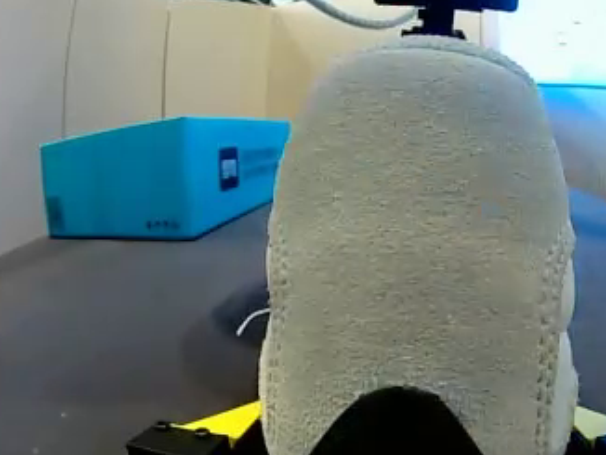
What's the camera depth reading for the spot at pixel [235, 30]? 248.0 cm
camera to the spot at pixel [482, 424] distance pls 6.1 cm
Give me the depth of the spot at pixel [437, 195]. 6.8 cm
